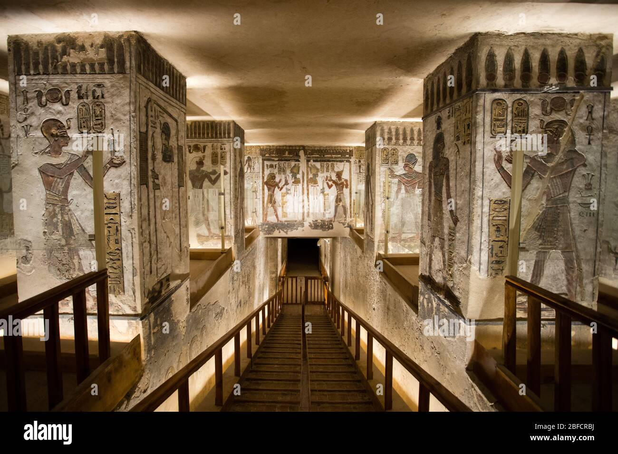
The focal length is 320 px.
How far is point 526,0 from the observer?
2254 mm

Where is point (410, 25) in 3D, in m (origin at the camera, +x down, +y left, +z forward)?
(-1.66, -0.83, 2.67)

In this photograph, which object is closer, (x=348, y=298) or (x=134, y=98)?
(x=134, y=98)

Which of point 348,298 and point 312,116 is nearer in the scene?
point 312,116

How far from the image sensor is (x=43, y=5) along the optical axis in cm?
233

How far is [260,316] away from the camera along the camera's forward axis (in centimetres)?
1091

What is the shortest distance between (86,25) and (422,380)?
3745mm

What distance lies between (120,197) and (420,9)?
286cm

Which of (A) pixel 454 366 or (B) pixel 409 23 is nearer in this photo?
(B) pixel 409 23

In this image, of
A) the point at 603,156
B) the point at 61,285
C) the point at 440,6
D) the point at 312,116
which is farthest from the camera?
the point at 312,116

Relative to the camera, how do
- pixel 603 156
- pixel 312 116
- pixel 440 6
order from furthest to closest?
1. pixel 312 116
2. pixel 603 156
3. pixel 440 6

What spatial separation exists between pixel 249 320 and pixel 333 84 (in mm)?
3480

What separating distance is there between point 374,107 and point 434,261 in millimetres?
2955

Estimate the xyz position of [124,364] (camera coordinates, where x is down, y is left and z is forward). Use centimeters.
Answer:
(114, 152, 267)

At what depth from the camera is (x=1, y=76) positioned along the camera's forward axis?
3.76 m

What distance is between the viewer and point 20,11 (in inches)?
94.7

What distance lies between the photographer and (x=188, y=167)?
273 inches

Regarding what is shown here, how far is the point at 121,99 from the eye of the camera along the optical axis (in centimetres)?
276

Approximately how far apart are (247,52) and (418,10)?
164 cm

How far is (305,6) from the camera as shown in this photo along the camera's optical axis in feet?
7.88

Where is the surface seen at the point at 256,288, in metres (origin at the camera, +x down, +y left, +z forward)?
(1.93, 1.64, 10.21)

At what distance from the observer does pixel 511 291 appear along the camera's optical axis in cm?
229

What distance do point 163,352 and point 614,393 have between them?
155 inches
